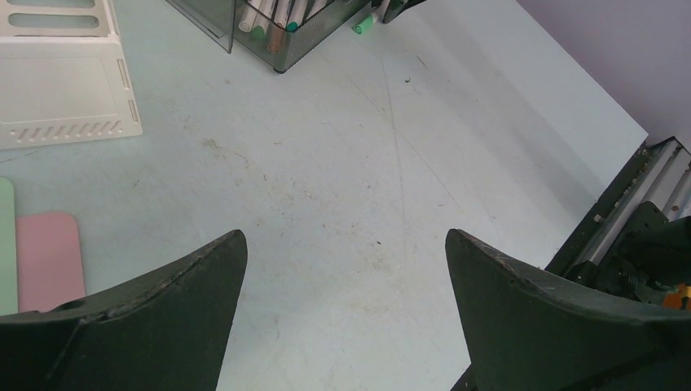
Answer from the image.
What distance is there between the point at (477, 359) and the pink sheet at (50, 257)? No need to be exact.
Approximately 25 centimetres.
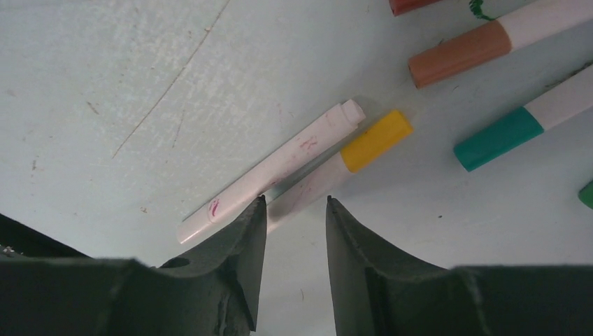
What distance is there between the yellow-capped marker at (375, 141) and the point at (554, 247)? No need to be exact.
Approximately 13 centimetres.
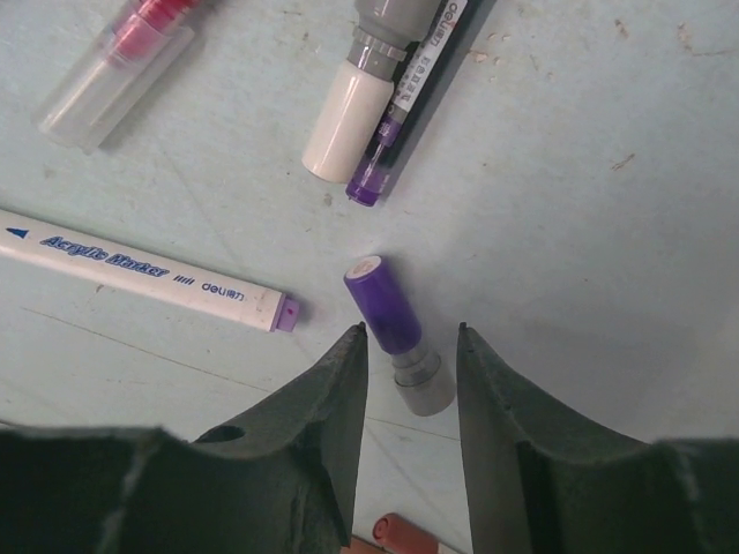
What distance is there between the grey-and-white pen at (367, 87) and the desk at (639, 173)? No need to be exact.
Approximately 9 centimetres.
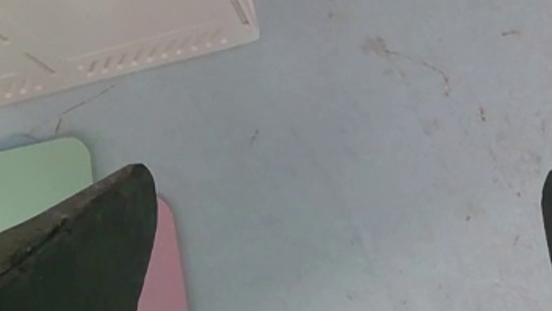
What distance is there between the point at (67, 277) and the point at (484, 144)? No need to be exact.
Approximately 19 centimetres.
